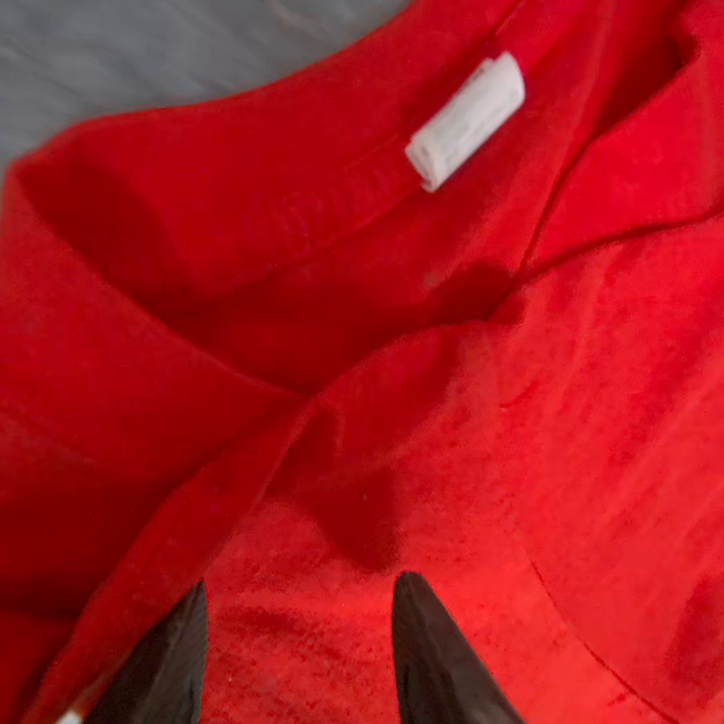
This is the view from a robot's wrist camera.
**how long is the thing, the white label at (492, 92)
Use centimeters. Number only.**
2.9

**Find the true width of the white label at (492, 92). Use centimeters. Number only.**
1.1

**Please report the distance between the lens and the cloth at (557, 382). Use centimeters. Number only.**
11.7

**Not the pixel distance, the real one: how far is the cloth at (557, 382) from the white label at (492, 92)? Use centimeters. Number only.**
6.6

